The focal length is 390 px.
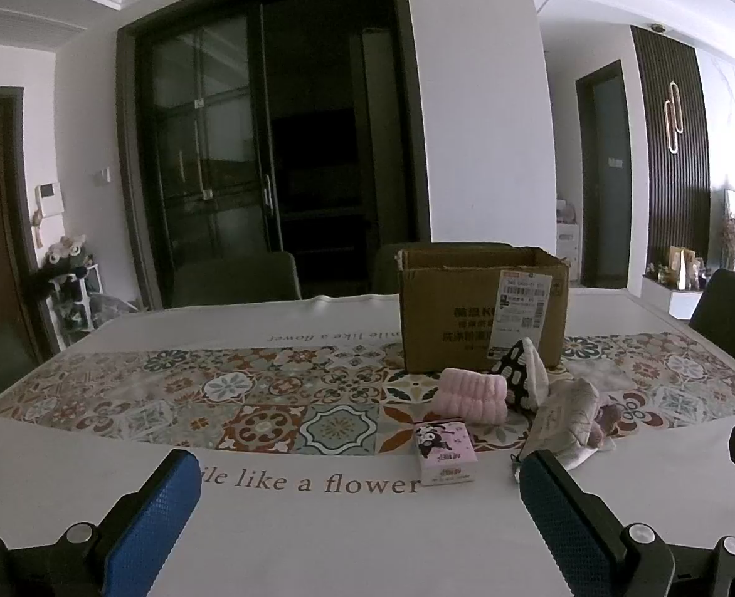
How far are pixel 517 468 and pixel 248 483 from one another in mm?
265

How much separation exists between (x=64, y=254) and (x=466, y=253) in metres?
2.19

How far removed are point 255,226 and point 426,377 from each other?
1579 mm

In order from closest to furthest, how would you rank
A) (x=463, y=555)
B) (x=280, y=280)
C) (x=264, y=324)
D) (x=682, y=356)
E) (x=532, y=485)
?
(x=532, y=485) < (x=463, y=555) < (x=682, y=356) < (x=264, y=324) < (x=280, y=280)

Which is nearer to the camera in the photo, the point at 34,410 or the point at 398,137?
the point at 34,410

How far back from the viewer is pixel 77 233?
1841mm

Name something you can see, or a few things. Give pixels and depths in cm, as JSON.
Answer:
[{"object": "patterned runner", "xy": [214, 403], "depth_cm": 49.7}, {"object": "table", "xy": [365, 576], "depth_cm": 23.2}]

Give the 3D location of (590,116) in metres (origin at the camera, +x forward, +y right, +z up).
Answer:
(3.024, 2.163, 1.855)

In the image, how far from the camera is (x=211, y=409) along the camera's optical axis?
48.2 centimetres

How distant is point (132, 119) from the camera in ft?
5.51

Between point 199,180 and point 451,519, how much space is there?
78.96 inches

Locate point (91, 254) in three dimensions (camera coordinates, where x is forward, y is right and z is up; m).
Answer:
(1.867, -1.631, 0.312)

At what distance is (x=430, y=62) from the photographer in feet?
4.83

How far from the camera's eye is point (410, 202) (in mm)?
1749

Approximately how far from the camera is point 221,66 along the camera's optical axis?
1647 millimetres

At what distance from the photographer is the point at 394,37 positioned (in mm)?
1548

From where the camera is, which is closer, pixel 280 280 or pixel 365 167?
pixel 280 280

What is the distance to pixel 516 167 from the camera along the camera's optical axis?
157.9 centimetres
